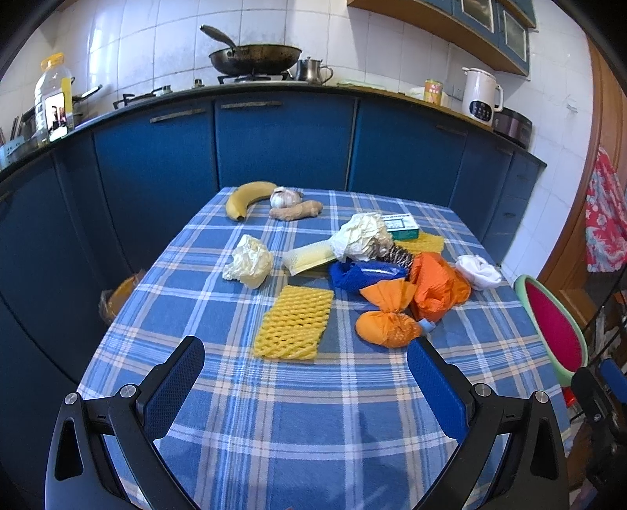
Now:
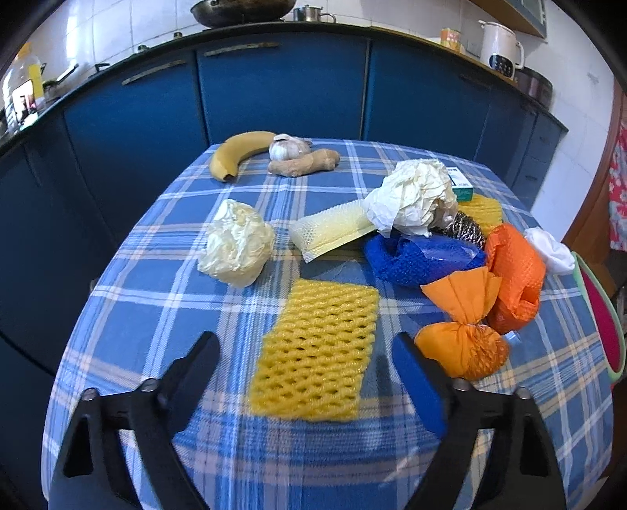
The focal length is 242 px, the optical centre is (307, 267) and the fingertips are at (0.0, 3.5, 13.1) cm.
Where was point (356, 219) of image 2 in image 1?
[324, 251]
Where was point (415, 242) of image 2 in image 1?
[357, 264]
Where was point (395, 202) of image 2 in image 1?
[345, 240]
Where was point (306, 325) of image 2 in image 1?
[289, 309]
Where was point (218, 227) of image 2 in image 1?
[240, 250]
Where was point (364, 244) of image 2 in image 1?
[329, 267]
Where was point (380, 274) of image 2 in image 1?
[337, 284]
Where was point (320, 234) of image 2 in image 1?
[300, 259]
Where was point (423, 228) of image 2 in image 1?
[363, 256]
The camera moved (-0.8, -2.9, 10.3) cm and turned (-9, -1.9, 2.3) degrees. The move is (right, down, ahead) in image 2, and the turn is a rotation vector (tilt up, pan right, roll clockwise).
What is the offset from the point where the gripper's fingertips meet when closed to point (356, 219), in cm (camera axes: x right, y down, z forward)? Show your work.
Same point in image 1: (324, 251)
Lens distortion: small
Corrected for the turn = (324, 251) rotated by (9, 1.9, -2.3) degrees = (331, 211)
Disparity in x = 331 − 356 = -25 px
Pixels from centre = 331 − 307 = 24 px
Depth = (focal length × move right − pixels from centre × move ahead) / disparity = (242 × (-0.8) − 24 × 10.3) / (-25) = (-193.6 − 247.2) / (-25) = -440.8 / (-25) = 17.6 cm
Right of the camera = (x − centre x) × depth / focal length = (356 − 307) × 17.6 / 242 = 3.6 cm
Down from the camera = (y − centre y) × depth / focal length = (219 − 267) × 17.6 / 242 = -3.5 cm
Offset = (right, down, depth) − fingertips = (3.6, -3.5, 17.6) − (0.0, 3.5, 13.1) = (3.6, -7.0, 4.5) cm
Between the fingers? no
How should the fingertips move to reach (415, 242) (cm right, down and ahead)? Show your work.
Same point in image 1: (357, 264)
Lens distortion: too large to triangulate
Depth ≈ 14.2 cm
Right of the camera ≈ 6.8 cm
Down from the camera ≈ -1.6 cm
Offset = (right, down, depth) − fingertips = (6.8, -1.6, 14.2) − (0.0, 3.5, 13.1) = (6.8, -5.1, 1.1) cm
Between the fingers? no
